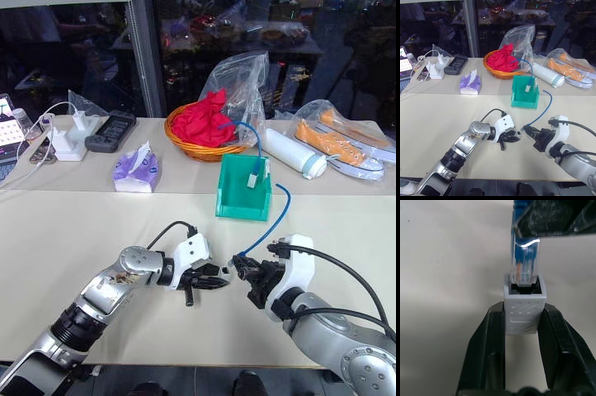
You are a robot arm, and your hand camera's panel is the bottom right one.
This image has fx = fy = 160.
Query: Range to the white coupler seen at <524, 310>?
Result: 82 mm
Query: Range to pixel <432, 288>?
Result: 123 mm
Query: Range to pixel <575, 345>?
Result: 61 mm
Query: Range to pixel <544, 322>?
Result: 79 mm
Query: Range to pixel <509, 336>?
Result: 99 mm
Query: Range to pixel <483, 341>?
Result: 65 mm
